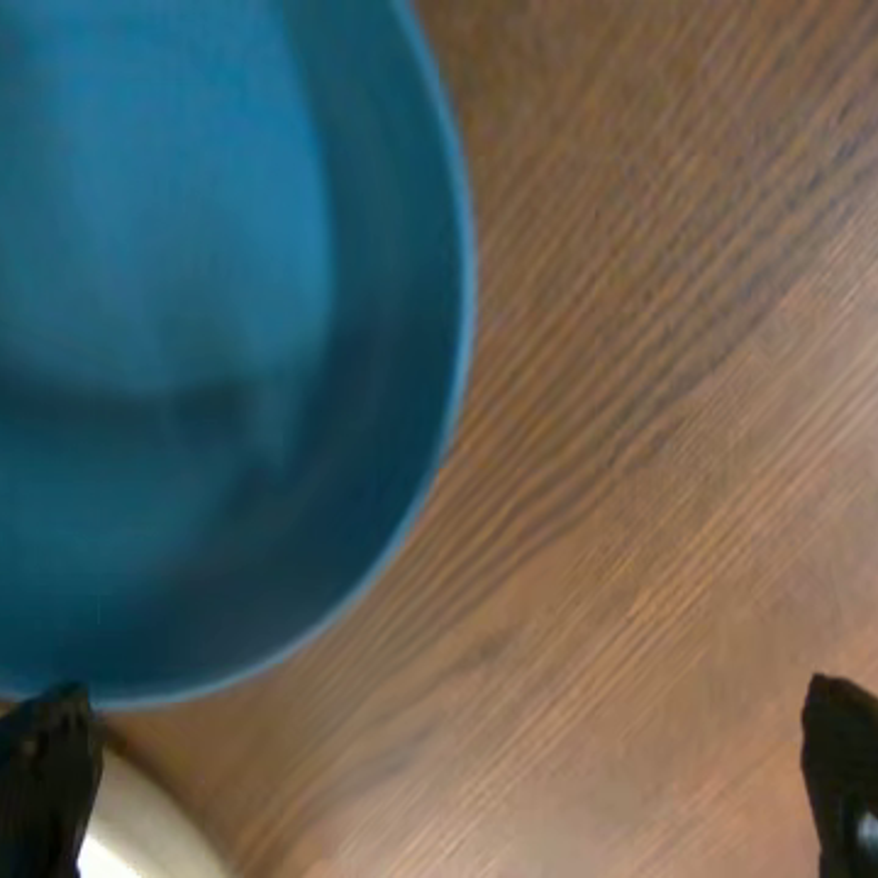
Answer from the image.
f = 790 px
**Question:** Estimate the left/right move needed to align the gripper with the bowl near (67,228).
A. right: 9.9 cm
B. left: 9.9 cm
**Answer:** B

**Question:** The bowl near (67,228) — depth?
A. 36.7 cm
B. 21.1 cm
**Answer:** B

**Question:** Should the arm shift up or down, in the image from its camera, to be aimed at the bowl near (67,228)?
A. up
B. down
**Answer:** A

